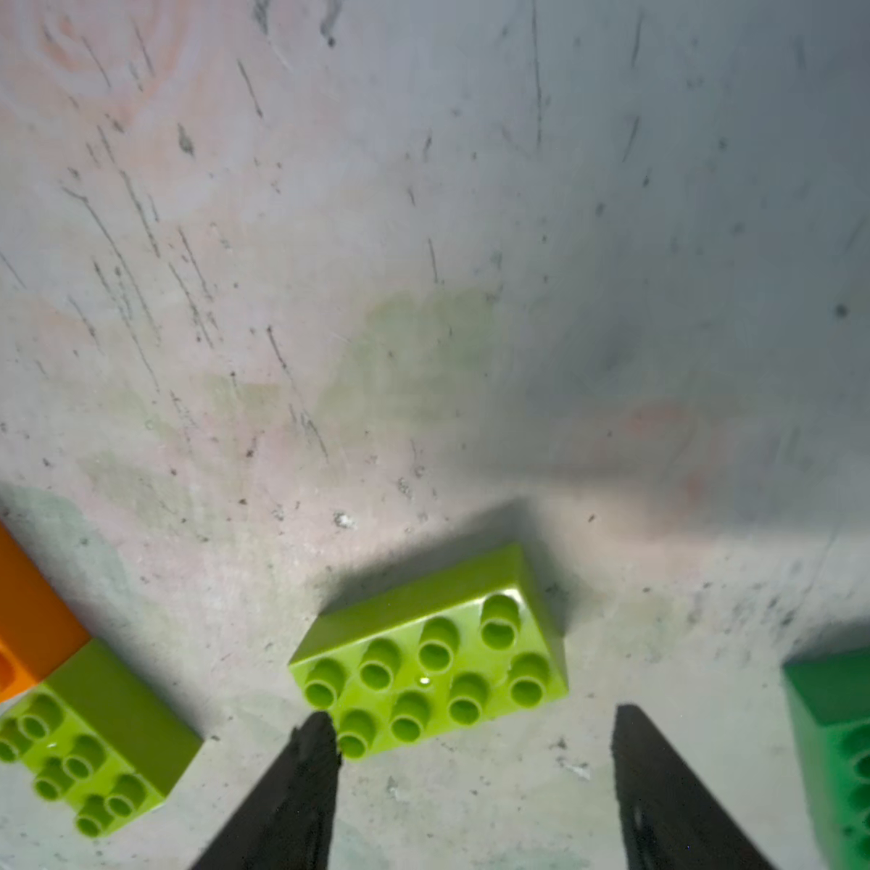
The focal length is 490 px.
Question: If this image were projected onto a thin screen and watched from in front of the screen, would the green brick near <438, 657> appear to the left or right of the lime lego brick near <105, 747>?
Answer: right

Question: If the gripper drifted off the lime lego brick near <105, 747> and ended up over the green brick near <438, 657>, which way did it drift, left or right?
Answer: right

